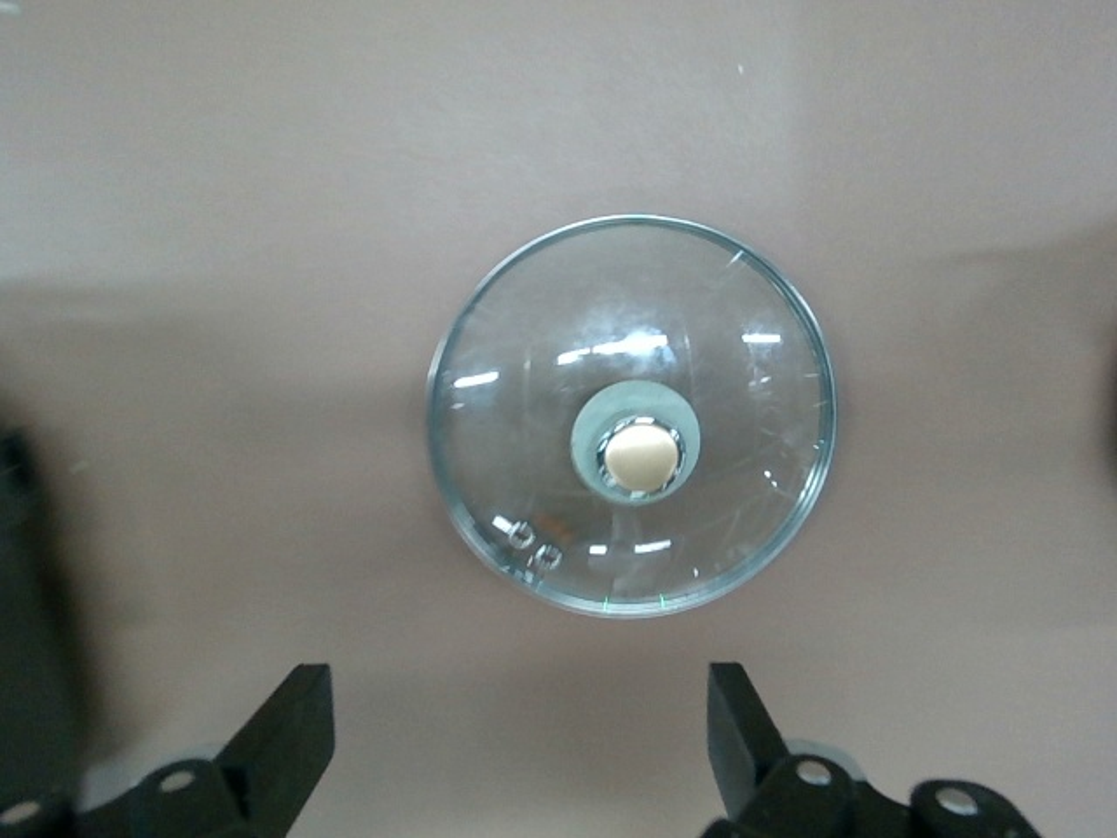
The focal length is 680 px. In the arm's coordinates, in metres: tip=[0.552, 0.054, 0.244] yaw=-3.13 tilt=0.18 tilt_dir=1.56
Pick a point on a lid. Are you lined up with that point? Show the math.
Lid: at (630, 411)
Where the gripper would land: (547, 421)
Offset right in the picture ≈ 0.046 m
Offset up in the picture ≈ 0.014 m
Picture right, in the arm's axes = (cos(yaw), sin(yaw)) = (cos(-3.13), sin(-3.13)) = (-1.000, -0.012)
Picture up, in the arm's axes = (-sin(yaw), cos(yaw)) = (0.012, -1.000)
Move = offset right × picture right + offset up × picture up = 0.046 × (-1.000, -0.012) + 0.014 × (0.012, -1.000) = (-0.046, -0.015) m
Goal = tip + move = (0.552, 0.054) + (-0.046, -0.015) = (0.506, 0.039) m
Distance to move = √((-0.046)² + (-0.015)²) = 0.048 m
Lined up (within 0.02 m)? 0.048 ≥ 0.02, so no
